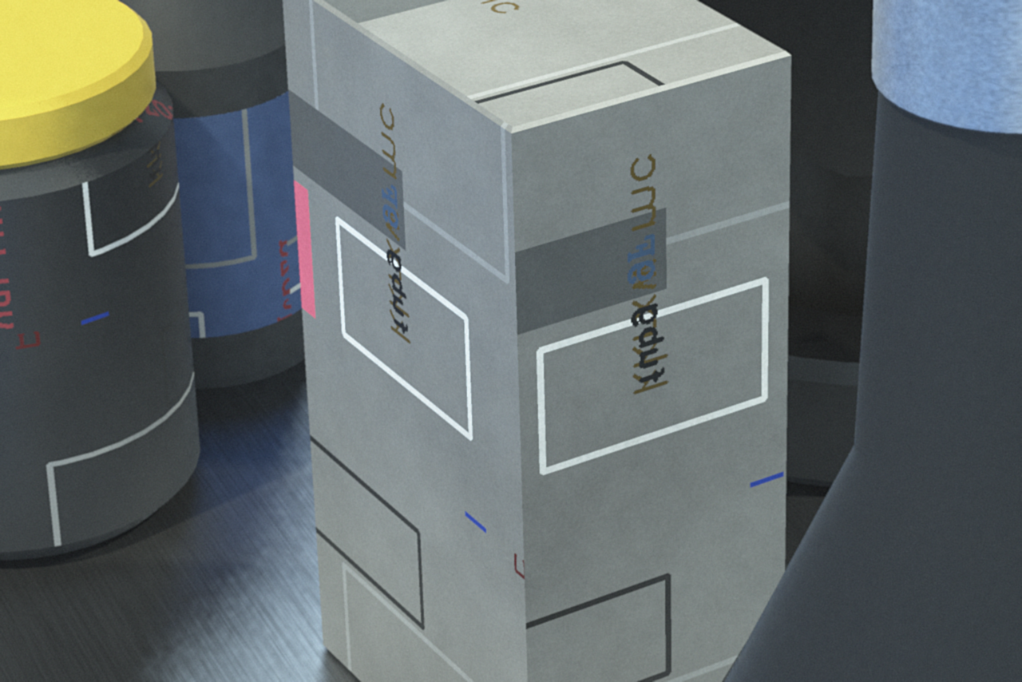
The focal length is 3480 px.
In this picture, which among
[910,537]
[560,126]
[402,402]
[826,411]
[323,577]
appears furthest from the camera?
[826,411]

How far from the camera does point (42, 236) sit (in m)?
0.784

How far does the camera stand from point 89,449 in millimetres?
813

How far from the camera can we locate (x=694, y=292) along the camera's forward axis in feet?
2.240

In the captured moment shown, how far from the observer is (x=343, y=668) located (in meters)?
0.782

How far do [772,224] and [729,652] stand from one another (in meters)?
0.098

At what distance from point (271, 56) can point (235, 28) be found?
1.2cm

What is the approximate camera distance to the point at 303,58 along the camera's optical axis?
0.714m

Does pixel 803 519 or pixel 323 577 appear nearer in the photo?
pixel 323 577

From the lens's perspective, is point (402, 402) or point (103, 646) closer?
point (402, 402)

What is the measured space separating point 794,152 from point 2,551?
20.8cm

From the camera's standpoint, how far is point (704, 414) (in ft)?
2.288

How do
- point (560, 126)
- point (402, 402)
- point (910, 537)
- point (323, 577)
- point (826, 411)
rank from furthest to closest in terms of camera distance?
point (826, 411)
point (323, 577)
point (402, 402)
point (560, 126)
point (910, 537)

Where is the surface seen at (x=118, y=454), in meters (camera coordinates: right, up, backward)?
(-0.092, -0.027, -0.819)

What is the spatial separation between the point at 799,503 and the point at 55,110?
0.204 metres

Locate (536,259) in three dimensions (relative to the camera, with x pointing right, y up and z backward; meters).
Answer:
(0.005, 0.015, -0.659)

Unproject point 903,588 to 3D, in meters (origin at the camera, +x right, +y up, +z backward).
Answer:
(0.043, -0.027, -0.380)

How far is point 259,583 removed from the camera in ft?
2.675

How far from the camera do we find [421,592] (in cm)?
73.5

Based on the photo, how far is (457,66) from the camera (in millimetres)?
669

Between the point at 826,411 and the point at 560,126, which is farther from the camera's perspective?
the point at 826,411

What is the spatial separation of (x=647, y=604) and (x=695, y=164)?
0.318 ft

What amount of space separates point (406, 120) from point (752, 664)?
294mm
